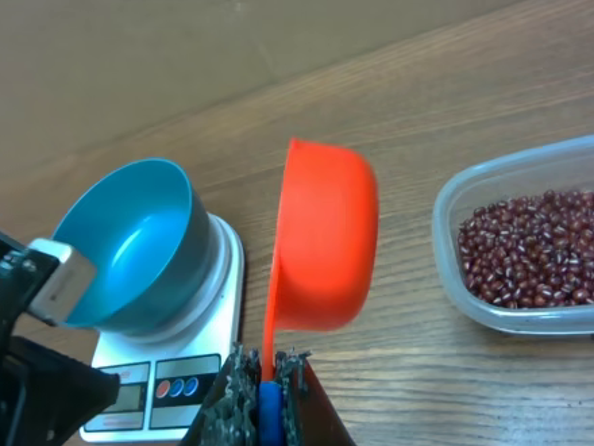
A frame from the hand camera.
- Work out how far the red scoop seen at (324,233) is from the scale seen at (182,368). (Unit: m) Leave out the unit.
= 0.307
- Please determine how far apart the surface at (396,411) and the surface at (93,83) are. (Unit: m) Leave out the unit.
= 0.568
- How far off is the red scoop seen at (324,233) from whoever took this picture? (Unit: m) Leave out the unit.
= 0.107
